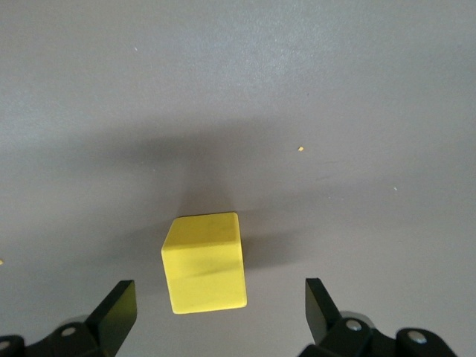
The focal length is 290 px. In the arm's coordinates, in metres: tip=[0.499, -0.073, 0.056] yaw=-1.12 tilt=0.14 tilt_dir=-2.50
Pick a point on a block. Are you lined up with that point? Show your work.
Block: pixel (204, 262)
Spot straight below the gripper: (221, 263)
Gap right in the picture ≈ -0.011 m
Gap up in the picture ≈ 0.001 m
Picture right, in the arm's axes = (cos(yaw), sin(yaw)) = (cos(-1.12), sin(-1.12)) = (0.436, -0.900)
Picture up, in the arm's axes = (-sin(yaw), cos(yaw)) = (0.900, 0.436)
Move = gap right × picture right + gap up × picture up = -0.011 × (0.436, -0.900) + 0.001 × (0.900, 0.436) = (-0.004, 0.010) m
New position = tip + move = (0.499, -0.073) + (-0.004, 0.010) = (0.495, -0.063) m
Length of the move = √((-0.004)² + 0.010²) = 0.011 m
Lined up (within 0.02 m)? 0.011 < 0.02, so yes
